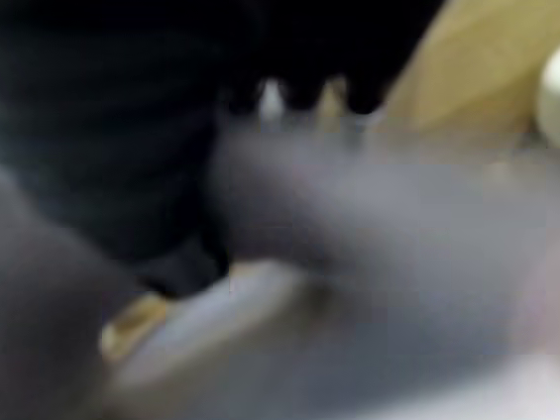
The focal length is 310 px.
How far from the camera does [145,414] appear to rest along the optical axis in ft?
0.304

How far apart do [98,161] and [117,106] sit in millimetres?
11

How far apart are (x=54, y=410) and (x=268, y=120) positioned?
0.108 m

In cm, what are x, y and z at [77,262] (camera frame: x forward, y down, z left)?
(8.5, 1.4, 5.5)

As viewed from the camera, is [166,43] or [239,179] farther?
[239,179]

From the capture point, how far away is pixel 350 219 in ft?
0.285

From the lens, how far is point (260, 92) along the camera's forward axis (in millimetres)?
106

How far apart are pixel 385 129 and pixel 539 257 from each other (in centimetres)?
10.4

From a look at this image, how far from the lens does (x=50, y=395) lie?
89 mm

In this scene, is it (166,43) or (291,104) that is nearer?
(166,43)

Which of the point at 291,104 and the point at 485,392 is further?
the point at 291,104

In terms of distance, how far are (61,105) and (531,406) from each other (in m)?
0.115

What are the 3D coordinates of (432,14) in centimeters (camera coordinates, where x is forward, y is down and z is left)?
(6.9, -4.1, -3.2)

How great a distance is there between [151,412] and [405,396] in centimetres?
7.5

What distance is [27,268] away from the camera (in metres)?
0.079

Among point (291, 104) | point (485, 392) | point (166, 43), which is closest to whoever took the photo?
point (166, 43)

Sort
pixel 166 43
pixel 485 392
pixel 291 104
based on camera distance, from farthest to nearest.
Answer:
pixel 291 104
pixel 485 392
pixel 166 43

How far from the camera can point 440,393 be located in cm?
7.8

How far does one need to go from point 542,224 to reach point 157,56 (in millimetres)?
101

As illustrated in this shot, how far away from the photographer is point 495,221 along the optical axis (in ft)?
0.283

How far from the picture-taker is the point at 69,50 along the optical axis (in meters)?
0.045

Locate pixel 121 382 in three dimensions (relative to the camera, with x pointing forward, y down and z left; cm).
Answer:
(10.2, 5.8, 5.3)

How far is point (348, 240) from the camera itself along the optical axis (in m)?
0.089
